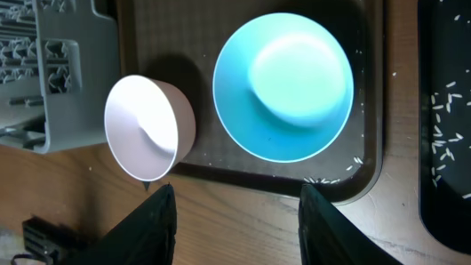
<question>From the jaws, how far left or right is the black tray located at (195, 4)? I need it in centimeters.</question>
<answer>4.3 centimetres to the left</answer>
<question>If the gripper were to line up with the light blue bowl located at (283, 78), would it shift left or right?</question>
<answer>Right</answer>
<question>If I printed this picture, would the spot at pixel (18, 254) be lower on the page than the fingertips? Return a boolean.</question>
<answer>True</answer>
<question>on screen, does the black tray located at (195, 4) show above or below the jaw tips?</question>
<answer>Above</answer>
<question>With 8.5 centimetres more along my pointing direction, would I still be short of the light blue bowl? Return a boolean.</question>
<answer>True</answer>
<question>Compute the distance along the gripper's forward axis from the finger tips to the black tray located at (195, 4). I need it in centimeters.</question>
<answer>Approximately 26.2 centimetres</answer>
